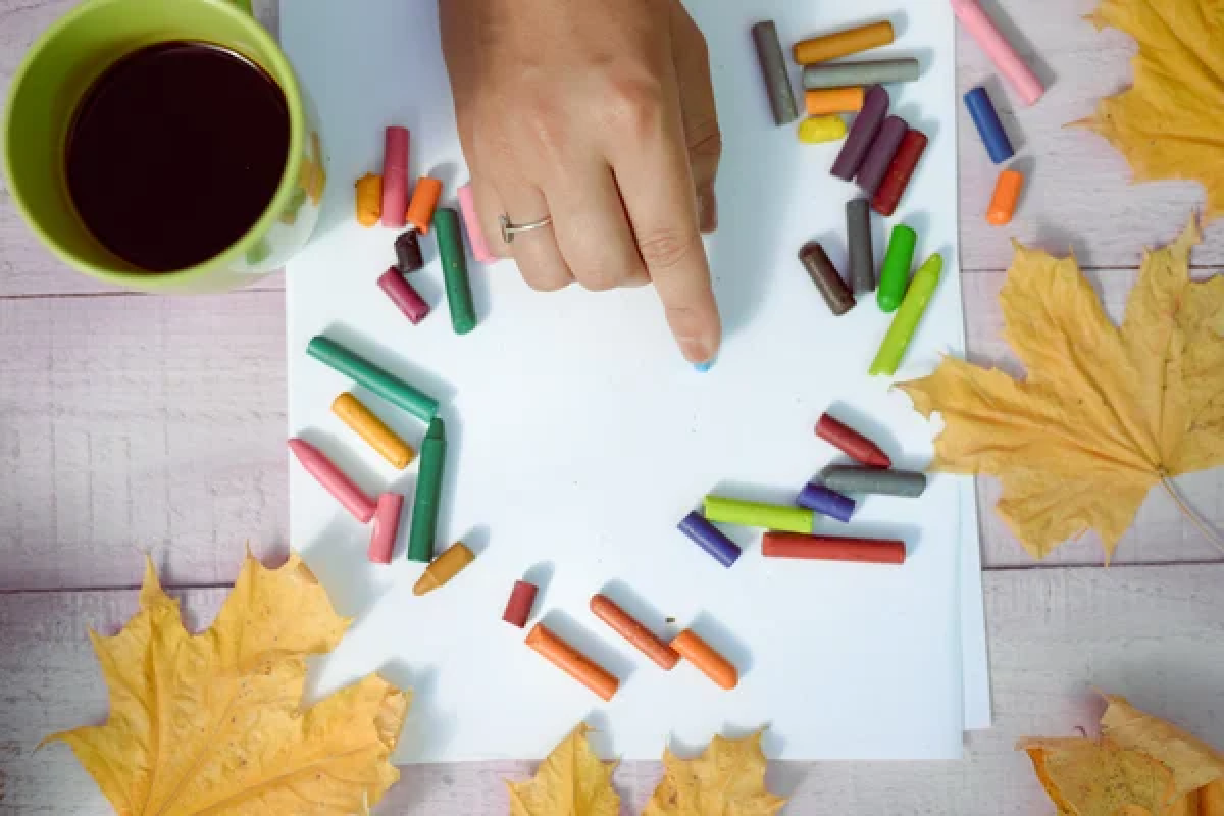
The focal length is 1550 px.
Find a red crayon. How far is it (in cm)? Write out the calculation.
Pixel: (833, 547)
Opposite edges: (761, 545), (904, 551)
Size in pixels = √((904 − 761)² + (551 − 545)²) = 143 px
Real size ≈ 4.5 cm
Depth = focal length × real size / size in pixels = 1550 × 4.5 / 143 = 48.8 cm
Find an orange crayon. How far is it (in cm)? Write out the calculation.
Pixel: (572, 661)
Opposite edges: (531, 631), (615, 692)
Size in pixels = √((615 − 531)² + (692 − 631)²) = 104 px
Real size ≈ 3.2 cm
Depth = focal length × real size / size in pixels = 1550 × 3.2 / 104 = 47.7 cm
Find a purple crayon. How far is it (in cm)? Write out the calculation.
Pixel: (861, 133)
Opposite edges: (841, 178), (882, 88)
Size in pixels = √((882 − 841)² + (178 − 88)²) = 99 px
Real size ≈ 3.1 cm
Depth = focal length × real size / size in pixels = 1550 × 3.1 / 99 = 48.5 cm
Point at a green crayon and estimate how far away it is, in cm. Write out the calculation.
Pixel: (427, 492)
Opposite edges: (419, 559), (439, 419)
Size in pixels = √((439 − 419)² + (559 − 419)²) = 141 px
Real size ≈ 4.4 cm
Depth = focal length × real size / size in pixels = 1550 × 4.4 / 141 = 48.4 cm
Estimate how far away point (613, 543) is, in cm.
48.7
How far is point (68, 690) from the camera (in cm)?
48.3
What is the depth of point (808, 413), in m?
0.490
